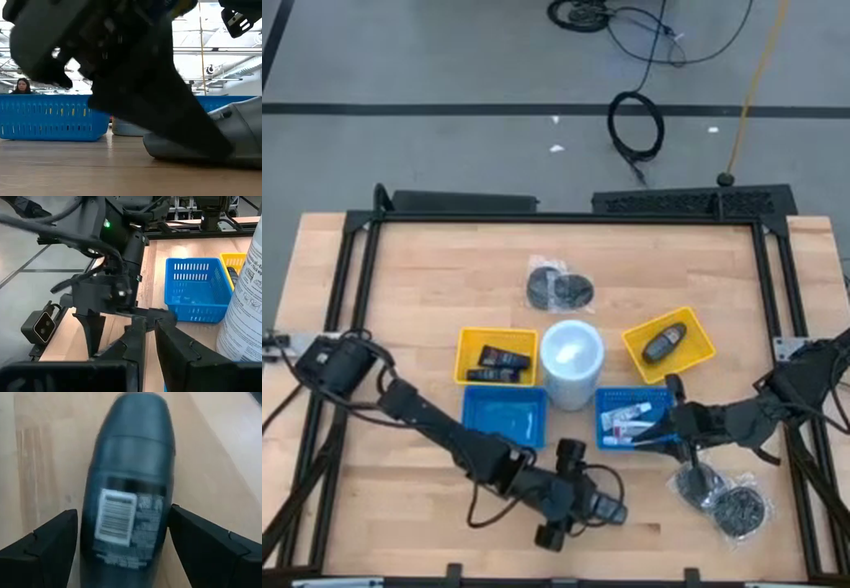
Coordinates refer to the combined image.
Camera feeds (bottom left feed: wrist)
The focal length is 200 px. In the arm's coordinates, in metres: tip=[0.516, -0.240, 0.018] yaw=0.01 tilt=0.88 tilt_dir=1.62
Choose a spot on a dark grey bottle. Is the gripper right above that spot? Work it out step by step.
Dark grey bottle: pixel (136, 457)
Where the gripper would land: (122, 513)
Gap right in the image ≈ 0.007 m
Gap up in the image ≈ 0.016 m
Image right, in the arm's axes = (cos(yaw), sin(yaw)) = (cos(0.01), sin(0.01)) = (1.000, 0.010)
Image up, in the arm's axes = (-sin(yaw), cos(yaw)) = (-0.010, 1.000)
Move = gap right × image right + gap up × image up = 0.007 × (1.000, 0.010) + 0.016 × (-0.010, 1.000) = (0.007, 0.016) m
Target = tip + move = (0.516, -0.240) + (0.007, 0.016) = (0.523, -0.224) m
Length of the move = √(0.007² + 0.016²) = 0.017 m
Lined up (within 0.02 m)? 0.017 < 0.02, so yes
